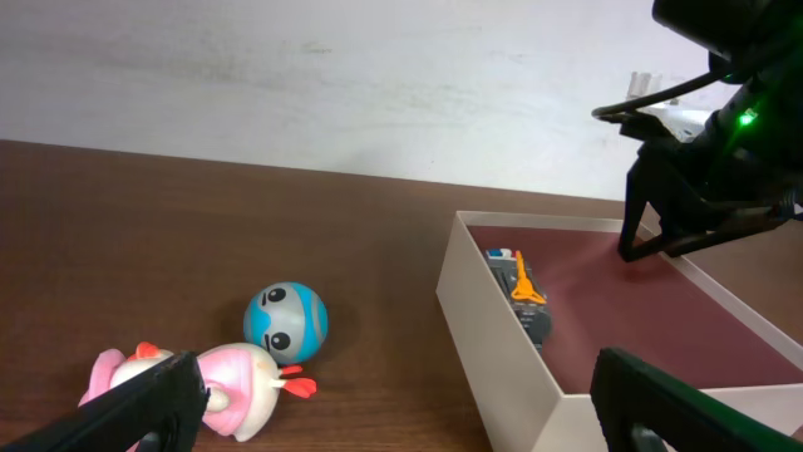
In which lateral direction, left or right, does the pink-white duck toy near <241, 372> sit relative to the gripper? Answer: left
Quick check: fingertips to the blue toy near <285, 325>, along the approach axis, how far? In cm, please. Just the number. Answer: 14.3
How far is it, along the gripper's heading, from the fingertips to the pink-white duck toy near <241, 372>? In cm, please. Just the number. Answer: 10.2
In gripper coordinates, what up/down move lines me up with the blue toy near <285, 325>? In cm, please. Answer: 10.5 down
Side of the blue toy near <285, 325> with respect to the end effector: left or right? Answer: left
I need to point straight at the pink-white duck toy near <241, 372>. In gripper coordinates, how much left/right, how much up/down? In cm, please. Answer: 9.2 left, then 10.6 down
